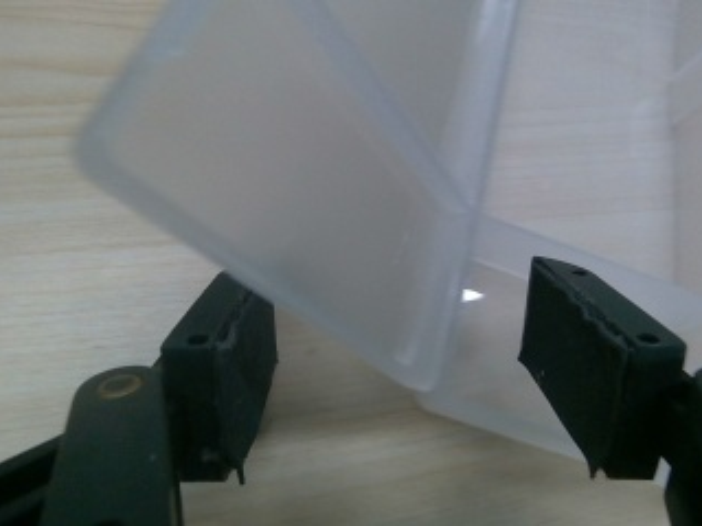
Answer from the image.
So how far away from us is the frosted plastic case at (330, 209) in this picture? Close to 109 millimeters.
is the camera less than 150 millimeters away from the spot at (3, 196) Yes.
Between the spot at (143, 345) and the frosted plastic case at (330, 209), what's the distance? They're about 52 millimeters apart.
